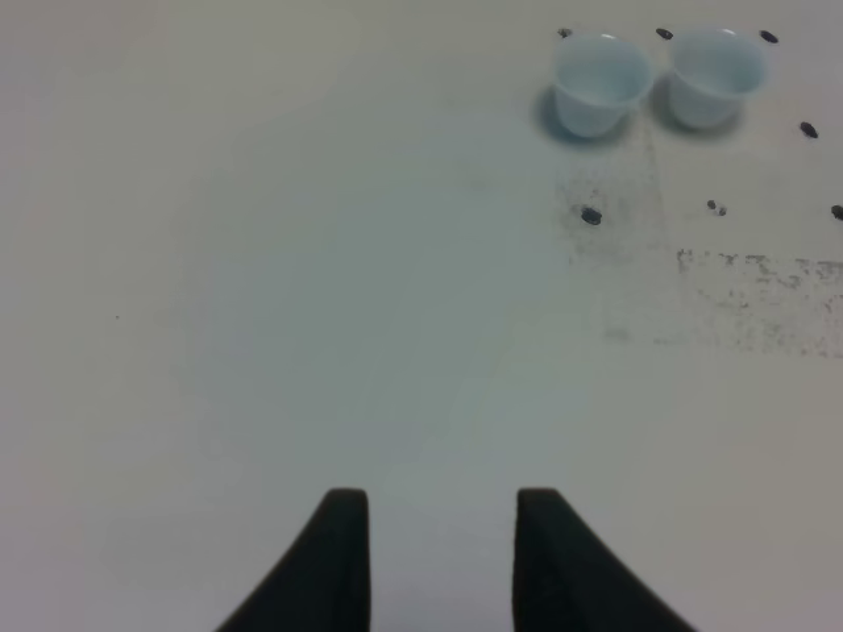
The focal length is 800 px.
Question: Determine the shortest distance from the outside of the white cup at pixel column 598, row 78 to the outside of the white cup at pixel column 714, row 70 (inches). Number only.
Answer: 0.7

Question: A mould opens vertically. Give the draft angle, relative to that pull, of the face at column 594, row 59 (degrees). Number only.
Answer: 34

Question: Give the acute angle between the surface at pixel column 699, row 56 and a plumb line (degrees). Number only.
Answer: 43

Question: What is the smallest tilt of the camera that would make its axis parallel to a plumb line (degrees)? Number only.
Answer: 31

